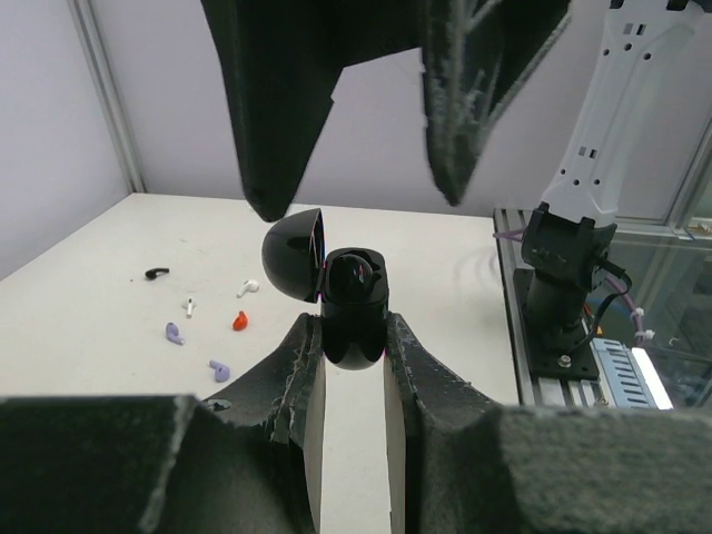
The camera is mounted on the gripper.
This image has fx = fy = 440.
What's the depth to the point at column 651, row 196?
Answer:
72.9 cm
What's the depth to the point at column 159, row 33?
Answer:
73.7 cm
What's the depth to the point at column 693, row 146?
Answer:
67.6 cm
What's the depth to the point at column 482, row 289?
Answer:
58.3 cm
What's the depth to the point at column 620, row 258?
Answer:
66.9 cm
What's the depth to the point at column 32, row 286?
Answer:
60.7 cm
